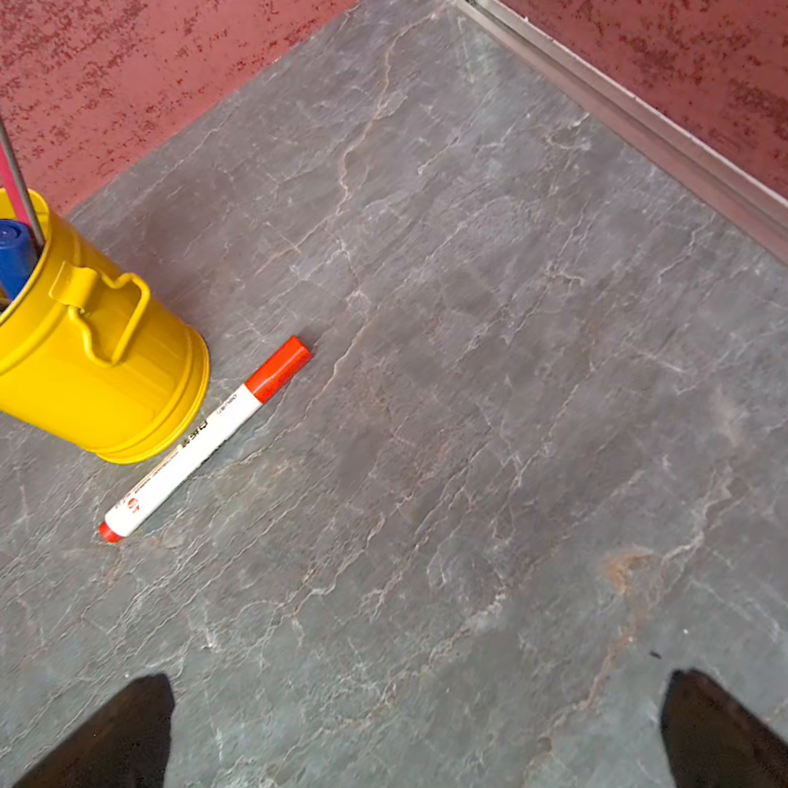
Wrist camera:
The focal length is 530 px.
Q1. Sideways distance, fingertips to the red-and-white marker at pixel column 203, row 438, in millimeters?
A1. Left by 115 millimeters

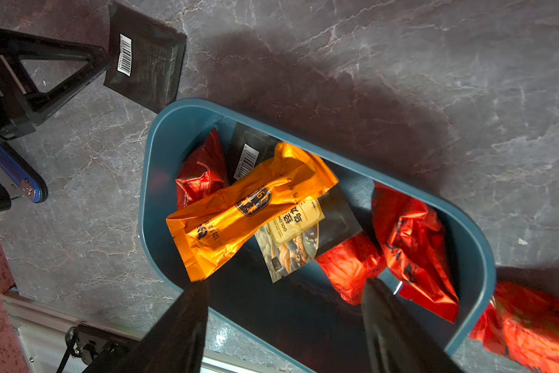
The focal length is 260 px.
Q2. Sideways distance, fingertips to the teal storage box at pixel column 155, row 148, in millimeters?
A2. Left by 102 millimeters

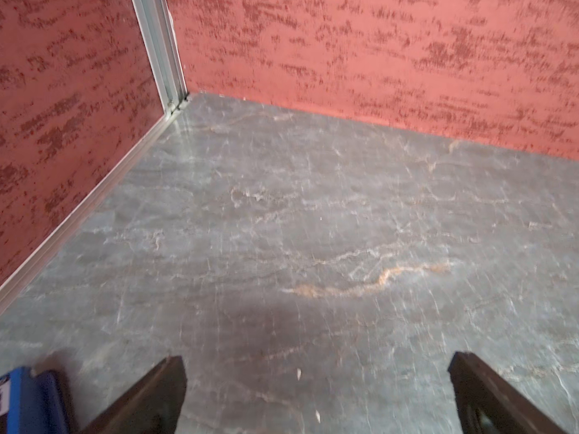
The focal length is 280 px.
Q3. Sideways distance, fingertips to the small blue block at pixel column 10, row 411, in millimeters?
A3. Left by 166 millimeters

